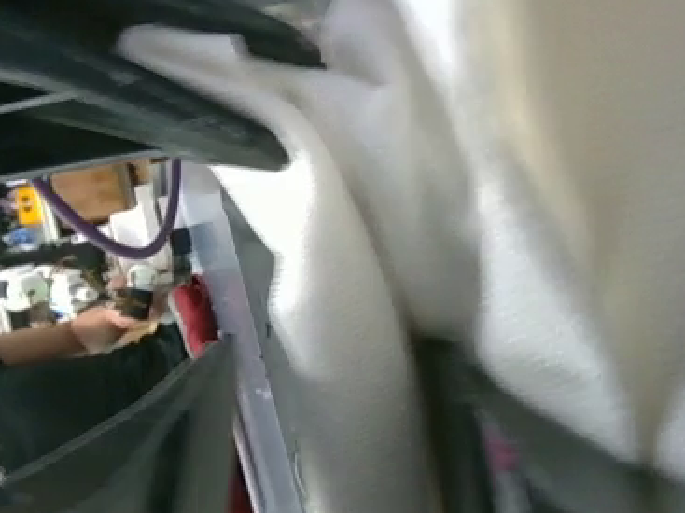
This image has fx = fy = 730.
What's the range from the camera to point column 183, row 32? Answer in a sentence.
The range from the camera to point column 183, row 32 is 0.118 m.
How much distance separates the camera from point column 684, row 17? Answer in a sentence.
Point column 684, row 17 sits 0.072 m from the camera.
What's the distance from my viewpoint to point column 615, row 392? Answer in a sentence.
Measured from the camera, point column 615, row 392 is 0.093 m away.
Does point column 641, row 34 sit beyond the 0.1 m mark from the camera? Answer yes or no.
no
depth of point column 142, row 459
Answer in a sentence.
The depth of point column 142, row 459 is 0.087 m.
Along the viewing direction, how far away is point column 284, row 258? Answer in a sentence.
The distance from the camera to point column 284, row 258 comes out to 0.127 m.
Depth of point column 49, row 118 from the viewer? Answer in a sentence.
The z-distance from the camera to point column 49, row 118 is 0.149 m.
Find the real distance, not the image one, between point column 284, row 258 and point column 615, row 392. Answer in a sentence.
The distance of point column 284, row 258 from point column 615, row 392 is about 0.059 m.
